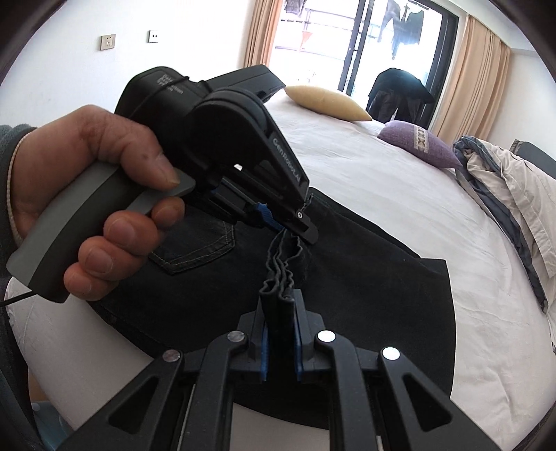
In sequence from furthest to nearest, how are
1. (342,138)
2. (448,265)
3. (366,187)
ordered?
(342,138), (366,187), (448,265)

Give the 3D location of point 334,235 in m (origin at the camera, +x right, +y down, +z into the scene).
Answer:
(0.062, -0.006, 0.229)

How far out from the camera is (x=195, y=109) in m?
0.069

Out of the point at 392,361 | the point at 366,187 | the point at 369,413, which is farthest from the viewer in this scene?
the point at 366,187

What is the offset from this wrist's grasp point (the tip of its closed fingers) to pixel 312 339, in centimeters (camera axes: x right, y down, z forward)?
(1.3, 0.4, -5.0)

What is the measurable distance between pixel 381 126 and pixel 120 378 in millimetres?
1354

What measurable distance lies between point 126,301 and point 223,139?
15.9 cm

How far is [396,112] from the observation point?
152.8 centimetres

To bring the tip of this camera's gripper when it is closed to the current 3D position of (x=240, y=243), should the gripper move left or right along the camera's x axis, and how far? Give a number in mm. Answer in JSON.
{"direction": "left", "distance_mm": 38}

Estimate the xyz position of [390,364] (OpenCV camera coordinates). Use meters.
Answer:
(0.040, 0.045, 0.059)

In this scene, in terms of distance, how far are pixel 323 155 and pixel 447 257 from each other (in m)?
0.338

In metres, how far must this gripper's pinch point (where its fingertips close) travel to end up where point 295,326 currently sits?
0.041

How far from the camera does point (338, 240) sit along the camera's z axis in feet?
0.742

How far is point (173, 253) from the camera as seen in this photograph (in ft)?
0.611

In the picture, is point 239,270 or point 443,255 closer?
point 239,270

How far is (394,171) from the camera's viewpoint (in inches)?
19.37

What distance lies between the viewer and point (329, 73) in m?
1.802

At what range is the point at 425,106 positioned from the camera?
145.7 centimetres

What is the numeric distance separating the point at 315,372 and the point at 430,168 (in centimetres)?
88.6

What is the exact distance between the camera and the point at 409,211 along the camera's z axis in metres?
0.362

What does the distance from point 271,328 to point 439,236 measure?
1.304 feet

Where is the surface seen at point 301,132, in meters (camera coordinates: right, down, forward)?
(0.068, -0.306, 0.546)

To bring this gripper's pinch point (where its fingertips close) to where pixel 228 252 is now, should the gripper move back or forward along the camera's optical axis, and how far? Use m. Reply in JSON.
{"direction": "forward", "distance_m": 0.072}

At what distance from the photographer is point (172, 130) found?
7.7 cm

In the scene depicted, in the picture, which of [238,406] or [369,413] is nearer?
[369,413]

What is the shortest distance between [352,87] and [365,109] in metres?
0.421

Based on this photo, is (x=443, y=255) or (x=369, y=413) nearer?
(x=369, y=413)
